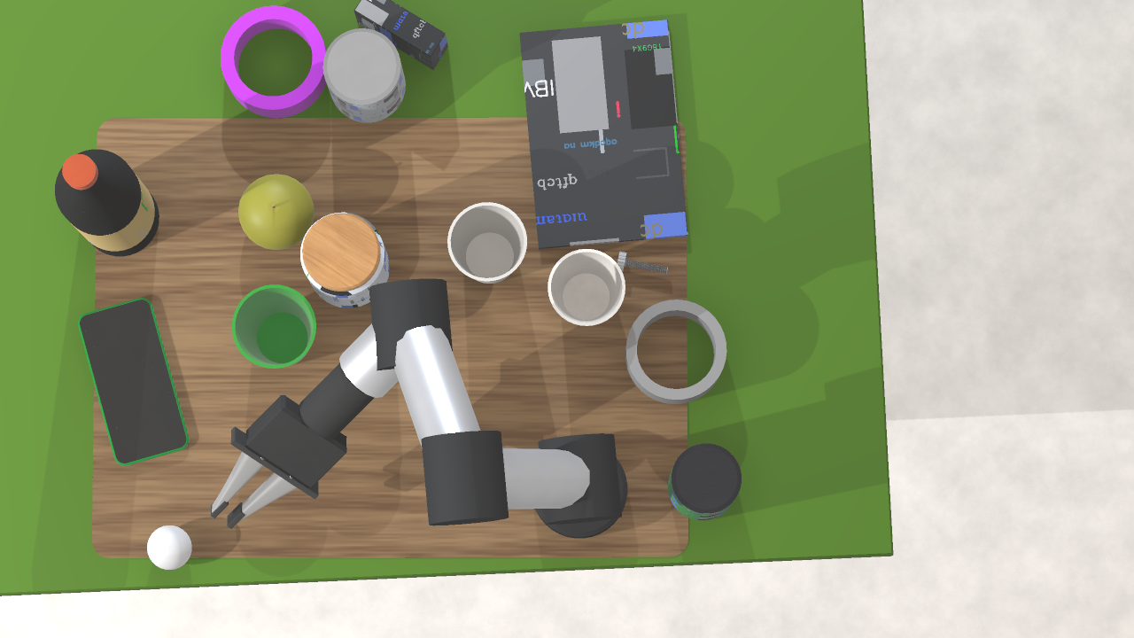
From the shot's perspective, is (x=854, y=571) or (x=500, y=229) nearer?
(x=500, y=229)

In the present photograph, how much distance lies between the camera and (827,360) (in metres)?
3.506

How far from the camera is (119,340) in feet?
11.481

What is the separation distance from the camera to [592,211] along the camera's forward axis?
11.521 feet

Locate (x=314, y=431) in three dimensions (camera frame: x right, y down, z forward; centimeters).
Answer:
(-23.2, 10.3, 331.1)

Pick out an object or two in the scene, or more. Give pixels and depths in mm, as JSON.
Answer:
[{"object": "cup", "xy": [487, 242], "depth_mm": 3515}, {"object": "phone", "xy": [133, 381], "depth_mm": 3495}]

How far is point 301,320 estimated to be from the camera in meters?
3.503

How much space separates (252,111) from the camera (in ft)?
11.575

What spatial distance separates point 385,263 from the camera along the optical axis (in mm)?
3443

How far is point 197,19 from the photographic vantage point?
354.5 centimetres

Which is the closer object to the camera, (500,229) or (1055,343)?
(500,229)

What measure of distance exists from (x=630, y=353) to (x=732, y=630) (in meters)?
0.895

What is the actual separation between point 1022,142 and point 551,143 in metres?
0.999

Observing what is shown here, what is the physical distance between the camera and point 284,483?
335.5 cm

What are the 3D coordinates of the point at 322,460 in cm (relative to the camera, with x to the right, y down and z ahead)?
(-22.6, 13.1, 334.1)

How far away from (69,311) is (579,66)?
55.2cm

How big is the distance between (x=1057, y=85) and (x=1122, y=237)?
19.9 centimetres

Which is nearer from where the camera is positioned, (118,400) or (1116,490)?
(118,400)
